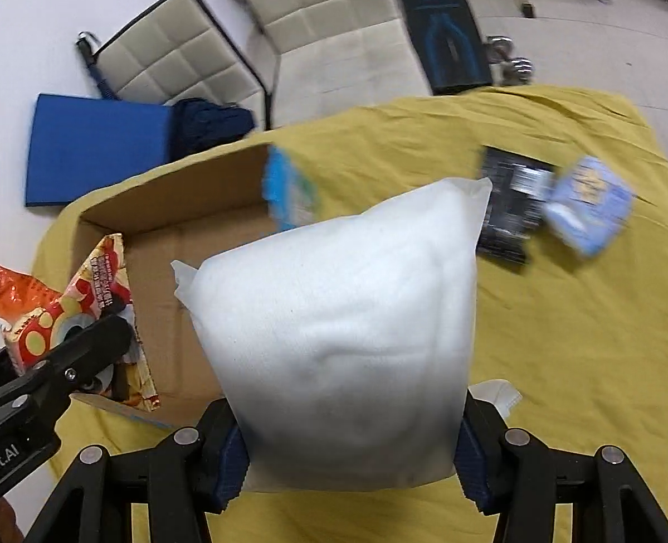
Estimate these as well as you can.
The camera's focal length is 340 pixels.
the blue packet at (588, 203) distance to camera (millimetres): 251
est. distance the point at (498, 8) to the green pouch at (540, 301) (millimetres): Not in this picture.
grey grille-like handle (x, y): No grey grille-like handle in view.
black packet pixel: (512, 203)
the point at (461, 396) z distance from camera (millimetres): 89
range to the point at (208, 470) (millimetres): 72
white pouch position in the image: (348, 348)
